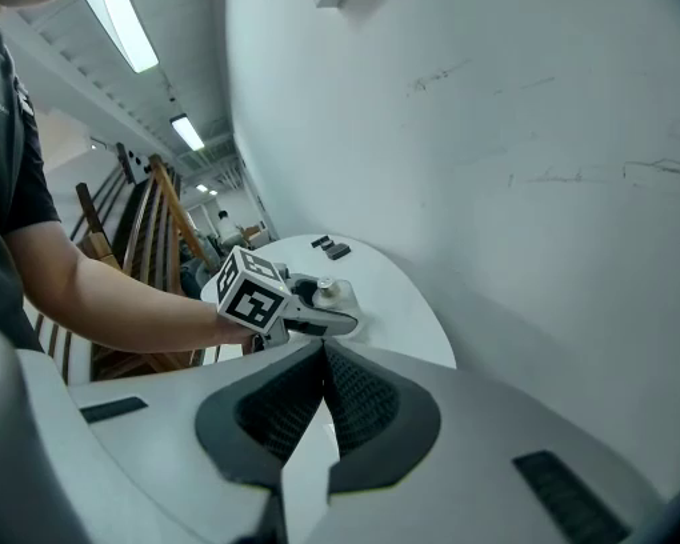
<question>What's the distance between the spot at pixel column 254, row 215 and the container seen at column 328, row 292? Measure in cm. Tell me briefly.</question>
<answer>Estimated: 399.9 centimeters.</answer>
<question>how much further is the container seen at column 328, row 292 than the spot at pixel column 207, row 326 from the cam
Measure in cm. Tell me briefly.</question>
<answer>7.2 centimeters.</answer>
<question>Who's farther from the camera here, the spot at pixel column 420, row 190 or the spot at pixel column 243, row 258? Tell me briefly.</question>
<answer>The spot at pixel column 420, row 190, I'd say.</answer>
